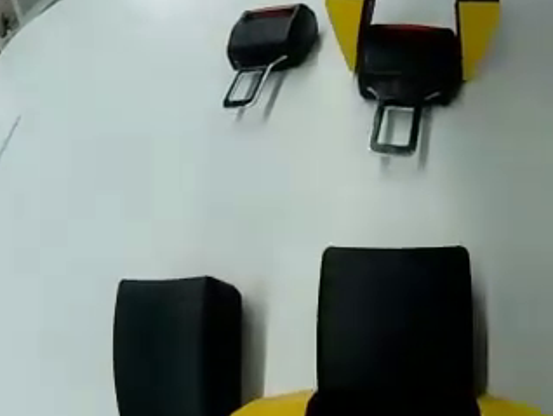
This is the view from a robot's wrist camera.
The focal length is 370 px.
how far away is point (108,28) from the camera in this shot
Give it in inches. 14.6in
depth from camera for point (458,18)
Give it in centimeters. 15.5cm
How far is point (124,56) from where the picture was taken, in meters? 0.307m
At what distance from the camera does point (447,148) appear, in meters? 0.158m
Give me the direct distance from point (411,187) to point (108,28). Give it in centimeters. 39.8cm
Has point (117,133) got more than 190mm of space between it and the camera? yes
